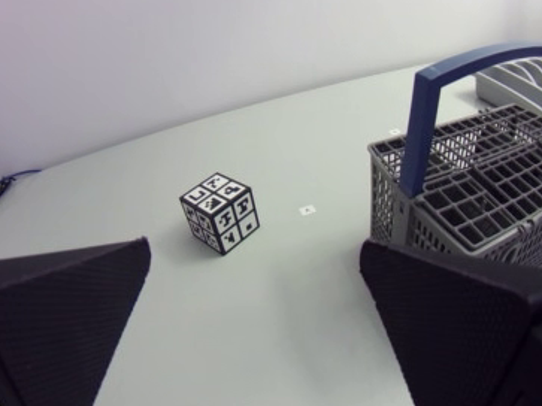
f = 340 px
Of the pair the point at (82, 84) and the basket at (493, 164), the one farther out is the point at (82, 84).
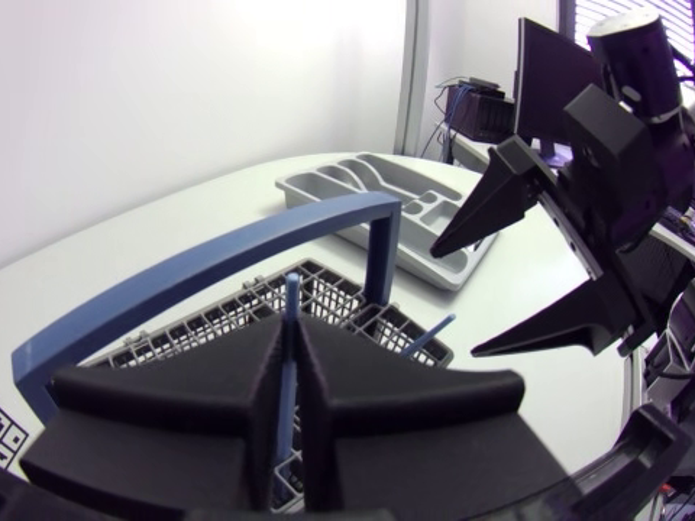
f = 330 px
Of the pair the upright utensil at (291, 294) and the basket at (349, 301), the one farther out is the basket.
